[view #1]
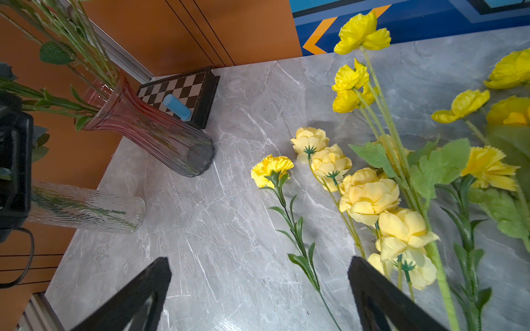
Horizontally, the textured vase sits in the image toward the left.
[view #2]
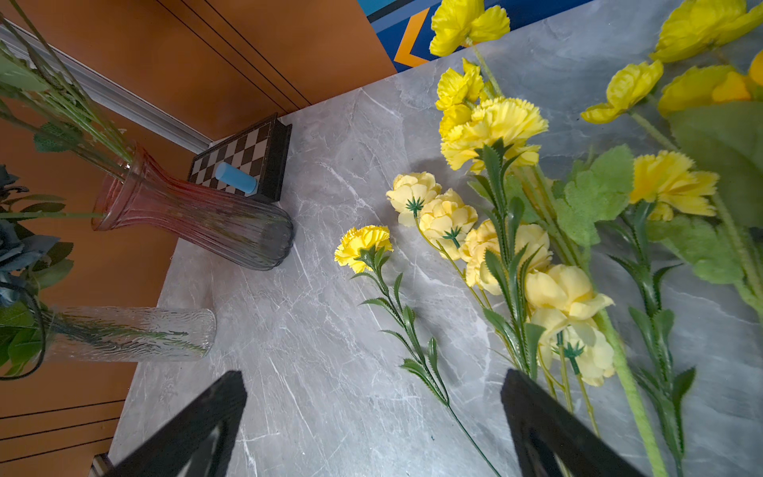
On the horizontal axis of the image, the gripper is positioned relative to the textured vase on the right.
